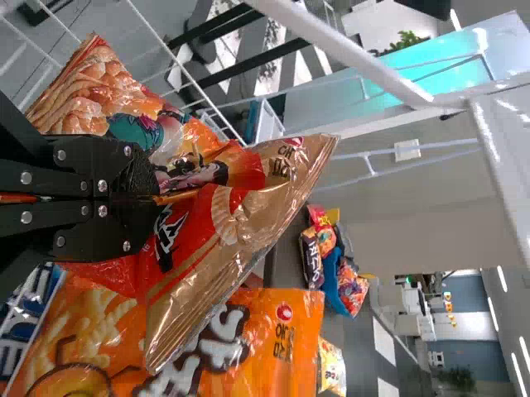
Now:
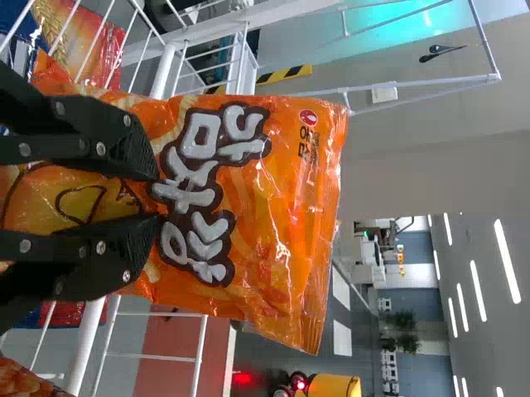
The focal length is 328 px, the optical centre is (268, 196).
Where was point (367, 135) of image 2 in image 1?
[392, 194]
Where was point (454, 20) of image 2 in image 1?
[471, 79]
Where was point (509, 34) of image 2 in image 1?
out of view
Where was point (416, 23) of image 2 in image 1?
[433, 84]
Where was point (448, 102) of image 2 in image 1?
[472, 160]
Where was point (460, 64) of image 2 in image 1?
hidden
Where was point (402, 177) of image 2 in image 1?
[433, 234]
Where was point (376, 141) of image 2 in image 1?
[401, 200]
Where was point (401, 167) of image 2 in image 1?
[430, 225]
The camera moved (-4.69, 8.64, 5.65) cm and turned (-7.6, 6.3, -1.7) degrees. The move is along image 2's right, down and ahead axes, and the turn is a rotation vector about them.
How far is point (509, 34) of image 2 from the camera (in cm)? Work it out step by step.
Same point in image 1: out of view, so can't triangulate
Depth by eye: about 146.7 cm
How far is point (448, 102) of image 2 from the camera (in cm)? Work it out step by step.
Same point in image 1: (472, 160)
Lens distortion: small
Corrected for the turn = (472, 160) rotated by (7.6, -6.3, 1.7) degrees = (430, 124)
Disparity in y = 124 - 102 = 22 px
Pixels from centre = 124 - 196 = -72 px
Depth = (focal length * move down - pixels from centre * move ahead) / disparity = (328 * 8.64 - (-72) * 5.65) / 22 = (2833.92 - (-406.8)) / 22 = 3240.72 / 22 = 147.3 cm
